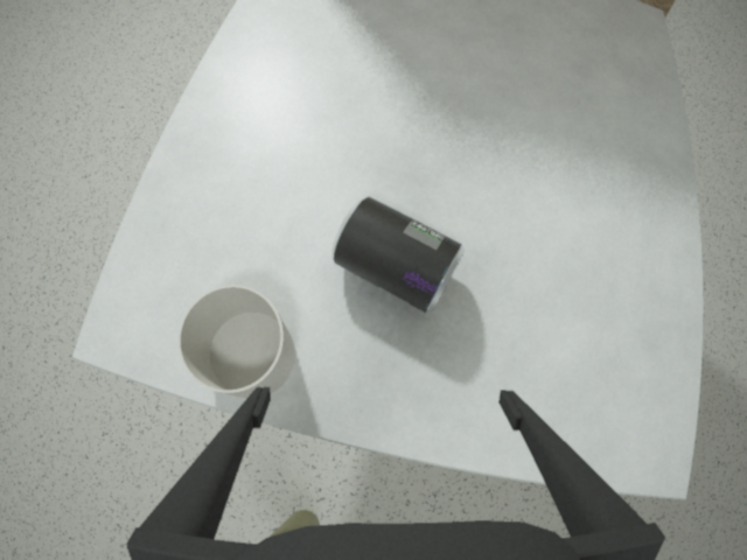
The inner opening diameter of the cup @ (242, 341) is 8.9 centimeters.
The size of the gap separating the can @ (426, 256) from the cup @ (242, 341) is 7.3 centimeters.
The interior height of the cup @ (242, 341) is 7.6 centimeters.
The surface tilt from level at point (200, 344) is 88°.
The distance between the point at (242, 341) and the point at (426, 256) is 20.0 centimeters.
